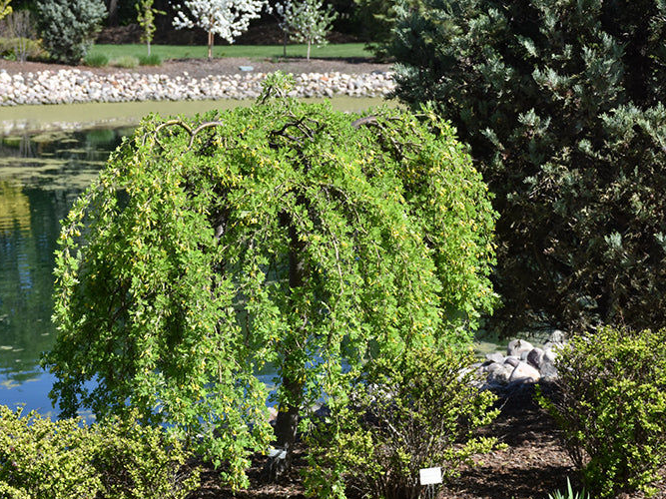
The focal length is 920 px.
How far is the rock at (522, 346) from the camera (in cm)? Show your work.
Opposite edges: (507, 347), (533, 347)
Real span ≈ 27.9 cm
Span in the image = 533 - 507 = 26 px
Distance = focal length * real span / span in the image = 920 * 27.9 / 26 = 987.2 cm
